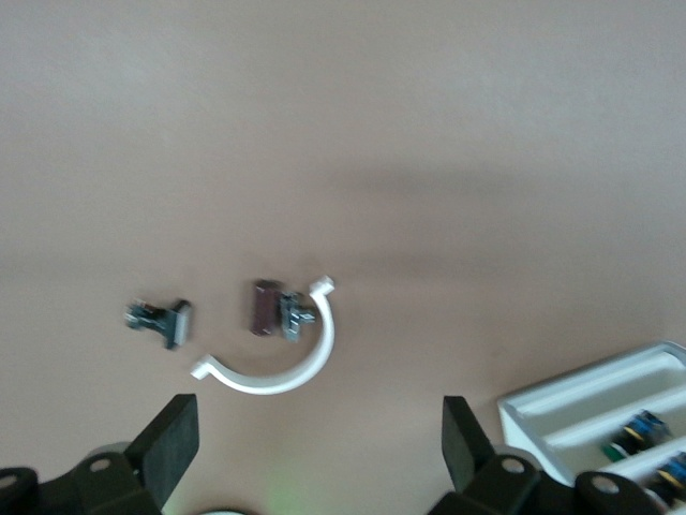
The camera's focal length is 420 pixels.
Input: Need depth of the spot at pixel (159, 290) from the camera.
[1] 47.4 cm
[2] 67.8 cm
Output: [1]
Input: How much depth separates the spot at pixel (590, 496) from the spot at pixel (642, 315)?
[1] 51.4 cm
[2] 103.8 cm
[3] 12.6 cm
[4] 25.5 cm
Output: [1]
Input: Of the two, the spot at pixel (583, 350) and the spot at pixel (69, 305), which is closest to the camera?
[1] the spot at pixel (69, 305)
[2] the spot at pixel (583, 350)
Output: [1]
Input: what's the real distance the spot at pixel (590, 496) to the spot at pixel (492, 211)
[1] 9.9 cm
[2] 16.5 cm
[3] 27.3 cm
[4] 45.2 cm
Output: [4]
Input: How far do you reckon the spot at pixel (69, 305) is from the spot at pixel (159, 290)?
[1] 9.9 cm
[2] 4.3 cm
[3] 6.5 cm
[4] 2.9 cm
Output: [1]
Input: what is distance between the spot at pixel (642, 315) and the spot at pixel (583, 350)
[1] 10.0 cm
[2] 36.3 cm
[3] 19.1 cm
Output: [1]
